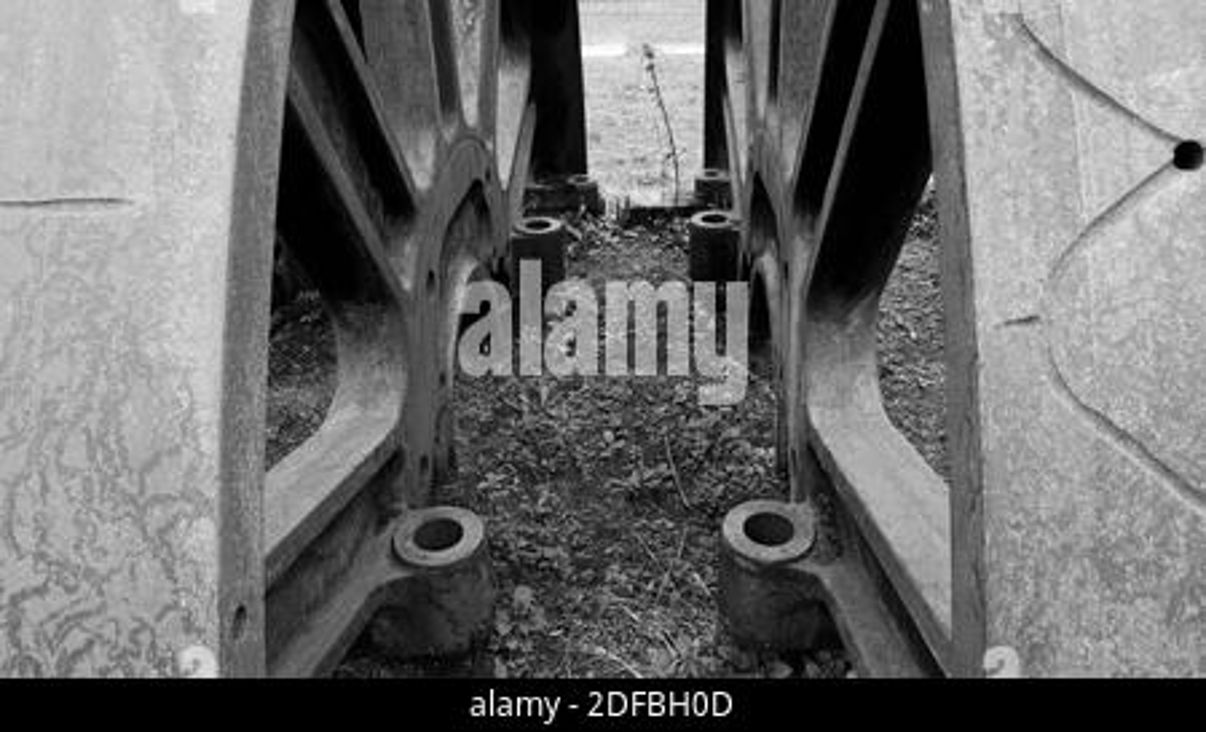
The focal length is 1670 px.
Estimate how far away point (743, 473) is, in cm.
255.2
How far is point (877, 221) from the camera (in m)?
2.160
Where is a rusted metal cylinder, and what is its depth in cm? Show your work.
Position in the image: (770, 577)
Edges: (762, 502), (778, 650)
Apparent size = sqrt((778 - 762)^2 + (650 - 502)^2) = 149 px
True size ≈ 19.5 cm
Depth = focal length * true size / apparent size = 1670 * 19.5 / 149 = 218.6 cm
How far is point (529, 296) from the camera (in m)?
3.027
